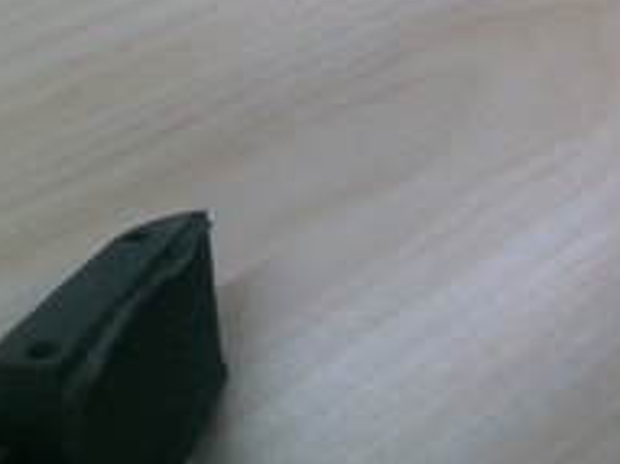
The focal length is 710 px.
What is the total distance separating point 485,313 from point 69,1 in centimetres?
10.1

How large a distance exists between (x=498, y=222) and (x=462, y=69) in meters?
0.03

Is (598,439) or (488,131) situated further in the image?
(488,131)

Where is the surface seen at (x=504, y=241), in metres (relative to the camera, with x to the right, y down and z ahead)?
(0.033, 0.002, 0.114)

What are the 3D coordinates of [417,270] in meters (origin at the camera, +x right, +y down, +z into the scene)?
(0.018, 0.006, 0.113)

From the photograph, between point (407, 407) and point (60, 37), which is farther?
point (60, 37)

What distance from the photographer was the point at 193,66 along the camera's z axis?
136 millimetres

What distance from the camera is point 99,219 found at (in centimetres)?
12.3

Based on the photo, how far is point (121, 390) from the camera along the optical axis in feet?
0.23

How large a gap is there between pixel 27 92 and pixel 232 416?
0.238 ft

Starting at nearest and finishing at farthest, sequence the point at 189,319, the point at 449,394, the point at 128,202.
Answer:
the point at 189,319 → the point at 449,394 → the point at 128,202

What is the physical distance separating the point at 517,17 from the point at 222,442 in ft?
0.31

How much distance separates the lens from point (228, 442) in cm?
10.4

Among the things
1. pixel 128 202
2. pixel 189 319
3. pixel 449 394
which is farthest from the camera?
pixel 128 202

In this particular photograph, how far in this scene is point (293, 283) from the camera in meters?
0.11

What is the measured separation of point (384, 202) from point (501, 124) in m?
0.03

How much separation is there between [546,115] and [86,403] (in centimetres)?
9.4

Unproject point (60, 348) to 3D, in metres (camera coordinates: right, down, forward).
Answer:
(-0.021, 0.010, 0.065)

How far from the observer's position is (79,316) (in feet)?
0.23

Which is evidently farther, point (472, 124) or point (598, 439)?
point (472, 124)

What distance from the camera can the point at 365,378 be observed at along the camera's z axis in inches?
4.18

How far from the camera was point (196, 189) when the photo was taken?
124 millimetres

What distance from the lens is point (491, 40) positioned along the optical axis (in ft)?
0.43
